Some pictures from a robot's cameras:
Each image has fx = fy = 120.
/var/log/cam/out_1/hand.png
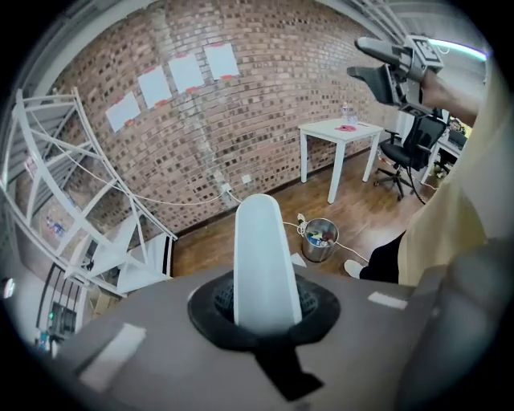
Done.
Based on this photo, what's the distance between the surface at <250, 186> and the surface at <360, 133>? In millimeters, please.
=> ~1225 millimeters
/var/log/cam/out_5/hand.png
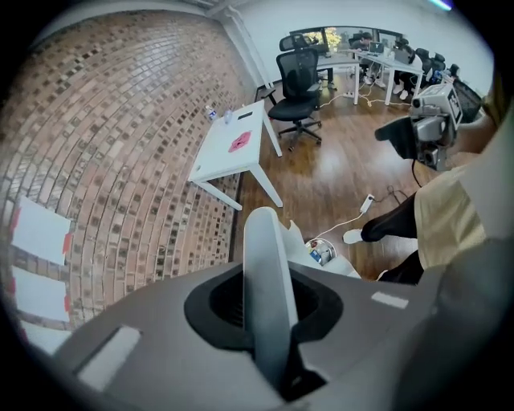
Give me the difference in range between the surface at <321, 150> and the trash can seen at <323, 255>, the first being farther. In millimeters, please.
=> ~443 millimeters
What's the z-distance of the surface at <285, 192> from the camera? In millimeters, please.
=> ~1330 millimeters
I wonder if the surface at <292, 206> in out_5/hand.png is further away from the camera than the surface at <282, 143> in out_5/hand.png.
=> no
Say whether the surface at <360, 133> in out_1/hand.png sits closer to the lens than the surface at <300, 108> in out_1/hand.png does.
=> yes
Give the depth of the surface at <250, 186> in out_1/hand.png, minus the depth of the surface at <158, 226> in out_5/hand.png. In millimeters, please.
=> 768 millimeters
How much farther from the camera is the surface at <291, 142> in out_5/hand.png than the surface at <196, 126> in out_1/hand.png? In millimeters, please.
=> 651 millimeters
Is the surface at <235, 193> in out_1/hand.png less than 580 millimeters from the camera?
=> no
